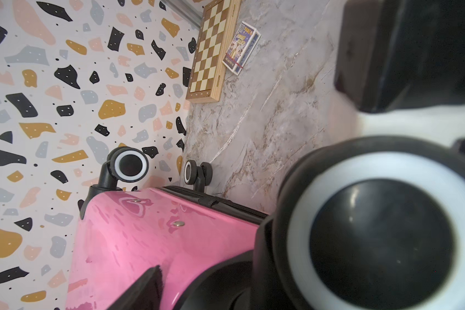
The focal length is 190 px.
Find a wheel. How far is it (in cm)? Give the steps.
Location: (129, 162)
Edges: (128, 147), (128, 182)
Apparent size = 182 - 147 = 35 px
True size ~ 5.1 cm
Depth = focal length * true size / apparent size = 190 * 5.1 / 35 = 27.7 cm
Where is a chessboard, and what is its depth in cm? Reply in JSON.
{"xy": [221, 10], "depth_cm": 45.3}
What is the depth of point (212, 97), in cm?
44.2
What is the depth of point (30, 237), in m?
0.366
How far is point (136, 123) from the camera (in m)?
0.501
